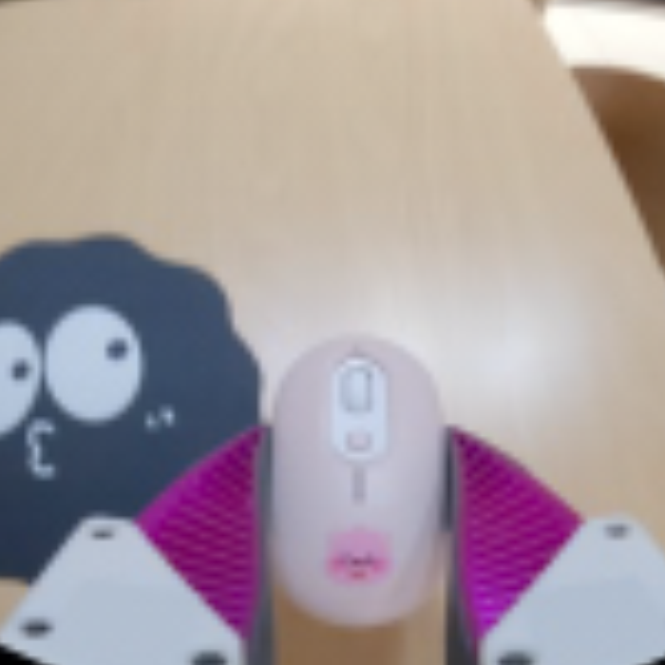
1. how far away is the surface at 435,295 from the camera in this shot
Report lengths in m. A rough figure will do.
Around 0.30 metres.
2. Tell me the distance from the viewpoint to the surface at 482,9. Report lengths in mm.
Around 449 millimetres.
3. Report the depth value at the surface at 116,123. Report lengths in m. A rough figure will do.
Around 0.37 metres.
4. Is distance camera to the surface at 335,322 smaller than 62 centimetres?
Yes.
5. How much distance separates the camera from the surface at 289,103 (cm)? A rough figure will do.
Around 38 centimetres.
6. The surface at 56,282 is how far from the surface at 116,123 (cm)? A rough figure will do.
Around 14 centimetres.
